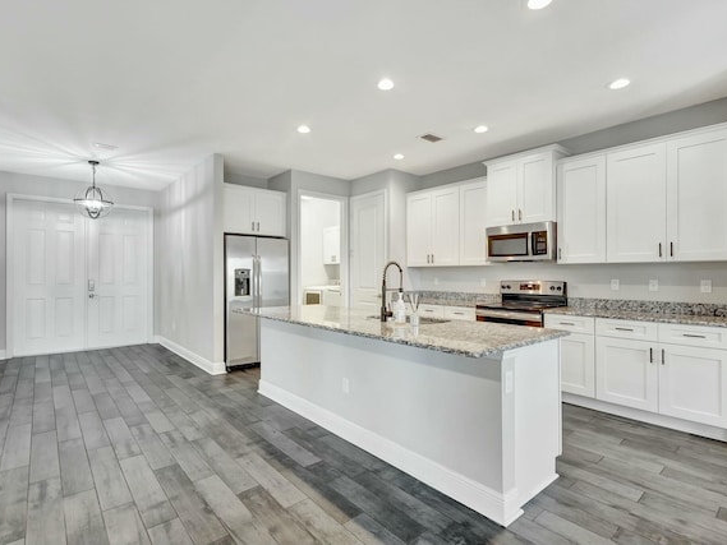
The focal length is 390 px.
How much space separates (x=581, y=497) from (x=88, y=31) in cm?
396

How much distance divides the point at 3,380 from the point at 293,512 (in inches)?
176

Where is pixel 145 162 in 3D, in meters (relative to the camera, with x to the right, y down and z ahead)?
(-2.87, -1.44, 5.08)

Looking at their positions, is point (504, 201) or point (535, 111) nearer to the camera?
point (535, 111)

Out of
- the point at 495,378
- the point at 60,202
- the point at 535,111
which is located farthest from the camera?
the point at 60,202

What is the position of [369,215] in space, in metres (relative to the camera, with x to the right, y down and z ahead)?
(0.09, -0.85, 5.82)

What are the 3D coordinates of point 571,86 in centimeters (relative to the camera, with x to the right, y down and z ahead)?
(163, -146, 313)

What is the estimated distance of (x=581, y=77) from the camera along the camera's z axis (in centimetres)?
299

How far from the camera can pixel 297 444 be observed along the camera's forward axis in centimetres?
286

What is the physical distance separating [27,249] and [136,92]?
13.9 ft

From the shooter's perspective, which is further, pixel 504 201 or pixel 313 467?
pixel 504 201

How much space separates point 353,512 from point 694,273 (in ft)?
11.8

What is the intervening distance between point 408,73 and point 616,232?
2.49m

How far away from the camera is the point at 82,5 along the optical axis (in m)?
2.11

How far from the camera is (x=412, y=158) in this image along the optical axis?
201 inches

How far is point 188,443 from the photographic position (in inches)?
113

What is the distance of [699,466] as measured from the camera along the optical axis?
103 inches

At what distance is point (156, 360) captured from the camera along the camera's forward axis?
17.8 ft

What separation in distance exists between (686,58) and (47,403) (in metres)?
5.99

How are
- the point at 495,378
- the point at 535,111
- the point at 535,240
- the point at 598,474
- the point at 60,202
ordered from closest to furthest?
1. the point at 495,378
2. the point at 598,474
3. the point at 535,111
4. the point at 535,240
5. the point at 60,202

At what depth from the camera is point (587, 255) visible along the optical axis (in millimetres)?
3986

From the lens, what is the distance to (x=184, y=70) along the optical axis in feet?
9.22
